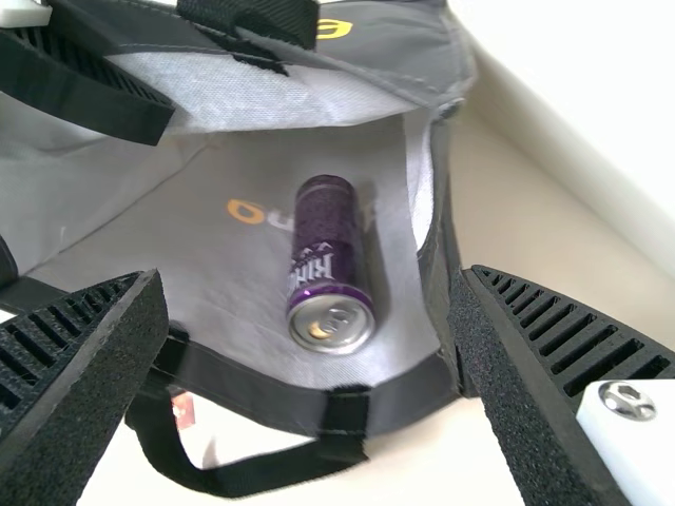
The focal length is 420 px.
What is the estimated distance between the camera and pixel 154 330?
4.21 inches

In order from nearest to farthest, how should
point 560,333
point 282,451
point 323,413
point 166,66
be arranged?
point 560,333 → point 166,66 → point 323,413 → point 282,451

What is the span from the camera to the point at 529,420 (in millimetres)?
69

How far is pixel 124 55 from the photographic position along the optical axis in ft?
0.622

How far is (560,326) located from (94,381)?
9.1 centimetres

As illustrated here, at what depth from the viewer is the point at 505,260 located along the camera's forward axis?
1.150 ft

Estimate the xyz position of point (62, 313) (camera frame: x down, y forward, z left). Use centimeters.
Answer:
(1.3, 8.8, 5.9)

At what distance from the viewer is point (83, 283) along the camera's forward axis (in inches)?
9.09

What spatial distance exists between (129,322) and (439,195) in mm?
105

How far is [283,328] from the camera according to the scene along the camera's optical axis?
0.281 m

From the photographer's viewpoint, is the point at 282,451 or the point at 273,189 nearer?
the point at 282,451

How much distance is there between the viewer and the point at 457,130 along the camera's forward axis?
18.11 inches

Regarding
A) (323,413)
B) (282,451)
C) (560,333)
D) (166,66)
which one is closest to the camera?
(560,333)

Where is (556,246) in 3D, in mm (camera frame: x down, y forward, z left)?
(-5, 348, -184)

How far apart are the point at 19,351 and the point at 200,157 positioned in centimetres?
37.2

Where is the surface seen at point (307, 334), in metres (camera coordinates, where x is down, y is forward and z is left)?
(0.053, 0.270, 0.020)

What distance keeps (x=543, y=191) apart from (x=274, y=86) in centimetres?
29.8

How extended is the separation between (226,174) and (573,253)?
0.322 metres

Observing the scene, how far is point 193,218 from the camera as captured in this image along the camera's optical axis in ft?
1.105

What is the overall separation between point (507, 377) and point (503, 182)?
359 millimetres

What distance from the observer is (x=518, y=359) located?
0.077 meters

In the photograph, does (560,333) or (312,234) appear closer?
(560,333)

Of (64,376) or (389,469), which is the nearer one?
(64,376)
